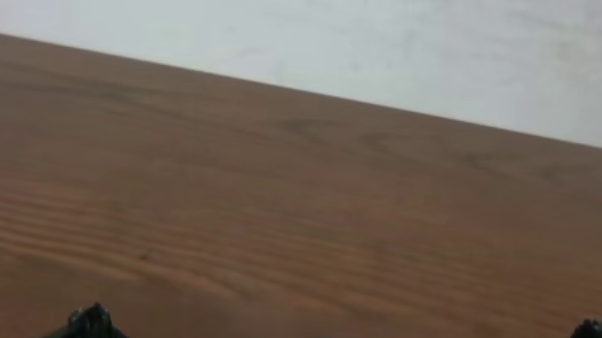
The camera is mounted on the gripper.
> What's the range from the camera to the spot at (565, 55)? (Unit: centimetres)
56.3 centimetres.
> Estimate the camera's range to the spot at (172, 127). (Unit: centimetres)
48.8 centimetres.
> Say whether the spot at (557, 118) is located less than 40 centimetres from the camera that shot this. Answer yes or no.
No.
> The spot at (430, 175) closer than 38 centimetres to the lens? Answer yes or no.
No.
